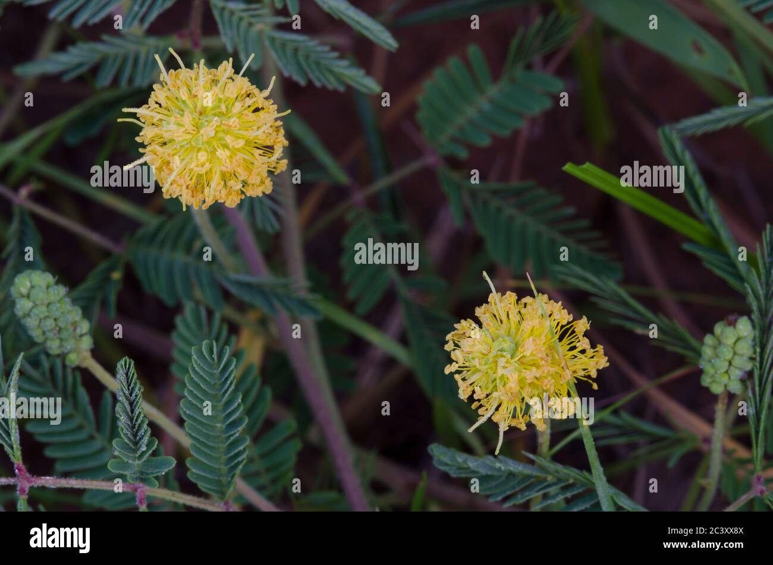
The camera is separated from the green bud cluster seen at column 50, row 316 by 172 mm.
Relative to the camera, the yellow flower head seen at column 519, row 357 sits at a depth of 162 mm.
Measured in 3D, the distance from the green bud cluster seen at column 50, row 316 to the yellow flower head seen at column 519, row 357 is 67 mm.
